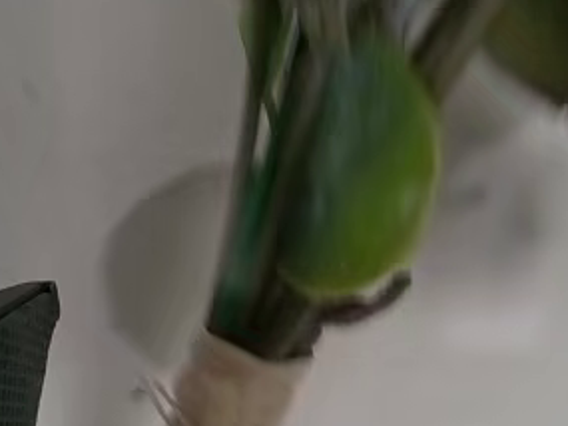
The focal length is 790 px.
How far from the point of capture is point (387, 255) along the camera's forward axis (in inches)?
3.65

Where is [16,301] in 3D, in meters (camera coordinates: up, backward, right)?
(-0.010, -0.089, -0.031)

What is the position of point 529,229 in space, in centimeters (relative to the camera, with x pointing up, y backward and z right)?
(-0.2, -11.5, 3.6)

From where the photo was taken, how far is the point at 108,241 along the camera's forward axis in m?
0.12

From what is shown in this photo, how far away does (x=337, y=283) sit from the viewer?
93mm

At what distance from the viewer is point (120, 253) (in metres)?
0.12

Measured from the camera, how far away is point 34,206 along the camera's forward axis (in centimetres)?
11.4

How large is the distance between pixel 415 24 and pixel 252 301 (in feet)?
0.13

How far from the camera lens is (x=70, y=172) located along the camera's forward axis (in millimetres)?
114

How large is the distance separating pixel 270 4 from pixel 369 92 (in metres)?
0.02

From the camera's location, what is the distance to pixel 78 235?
0.378 feet

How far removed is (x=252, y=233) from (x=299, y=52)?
0.02 metres

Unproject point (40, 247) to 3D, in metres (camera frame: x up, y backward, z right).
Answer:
(-0.005, -0.115, -0.036)

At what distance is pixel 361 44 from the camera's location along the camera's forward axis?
0.285 ft

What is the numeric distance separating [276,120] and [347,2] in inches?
0.61

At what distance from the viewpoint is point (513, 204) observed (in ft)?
0.38

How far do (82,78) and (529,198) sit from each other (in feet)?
0.22
